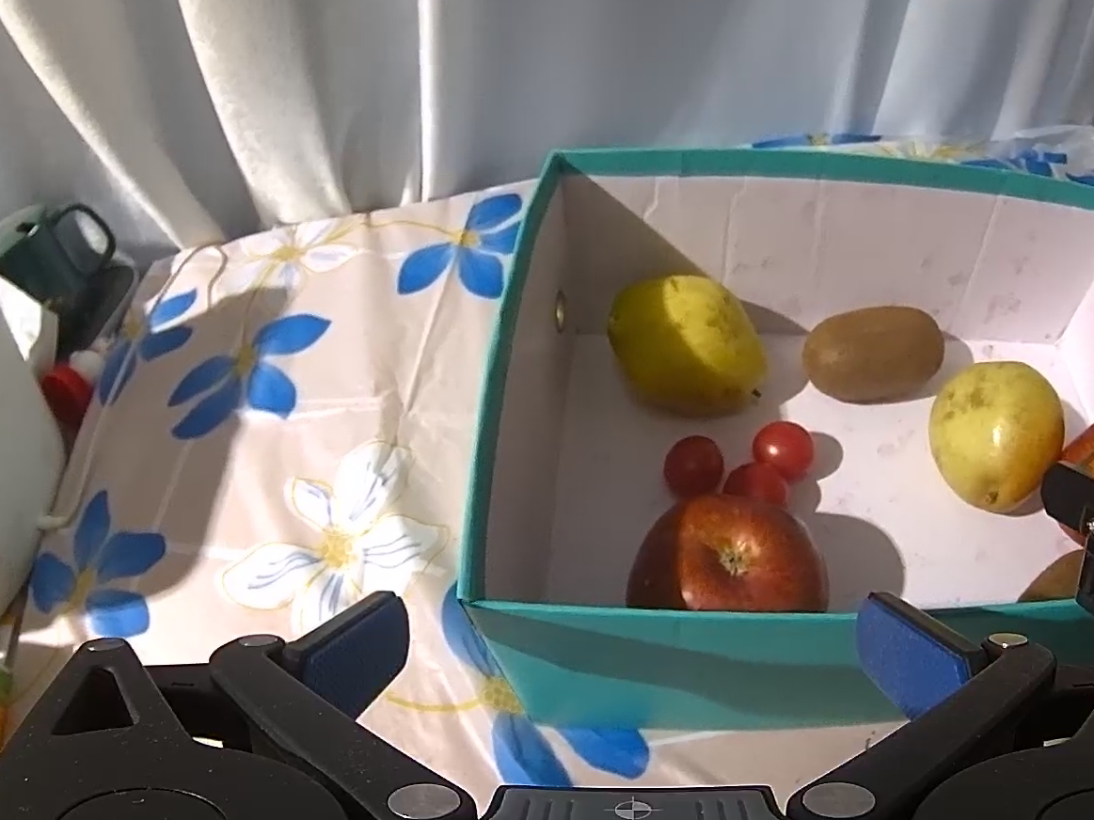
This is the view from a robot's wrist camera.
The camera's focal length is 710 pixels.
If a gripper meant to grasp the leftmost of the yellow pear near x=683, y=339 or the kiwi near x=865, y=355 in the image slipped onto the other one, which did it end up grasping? The kiwi.
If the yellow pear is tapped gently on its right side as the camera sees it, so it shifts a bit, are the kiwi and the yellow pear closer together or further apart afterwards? Further apart.
